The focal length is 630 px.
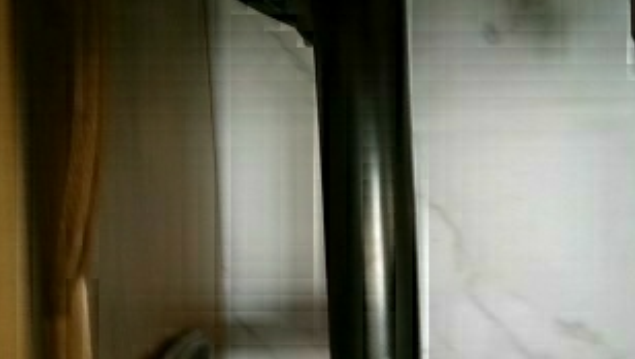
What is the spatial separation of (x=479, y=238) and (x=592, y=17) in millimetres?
83

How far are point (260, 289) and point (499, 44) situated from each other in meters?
0.118

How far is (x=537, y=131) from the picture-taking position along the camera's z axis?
213 mm

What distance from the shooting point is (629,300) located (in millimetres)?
214

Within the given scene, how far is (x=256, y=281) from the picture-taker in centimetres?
22.4

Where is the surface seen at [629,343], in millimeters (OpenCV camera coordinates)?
(107, 56, 215)

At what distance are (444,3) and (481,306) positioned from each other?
0.344 ft

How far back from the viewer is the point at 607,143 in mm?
211

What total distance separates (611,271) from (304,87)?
0.123 m

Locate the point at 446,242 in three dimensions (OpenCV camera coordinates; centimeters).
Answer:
(4.5, 2.2, 21.9)

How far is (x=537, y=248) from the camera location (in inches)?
8.49

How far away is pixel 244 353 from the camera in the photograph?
225mm

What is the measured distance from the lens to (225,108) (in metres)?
0.220

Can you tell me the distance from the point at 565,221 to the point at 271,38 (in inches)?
4.69

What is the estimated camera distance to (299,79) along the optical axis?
220 mm

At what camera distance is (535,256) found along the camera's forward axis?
0.216m

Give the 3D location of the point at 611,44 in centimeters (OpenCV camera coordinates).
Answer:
(9.8, -4.5, 20.9)

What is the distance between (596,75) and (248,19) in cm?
12.0
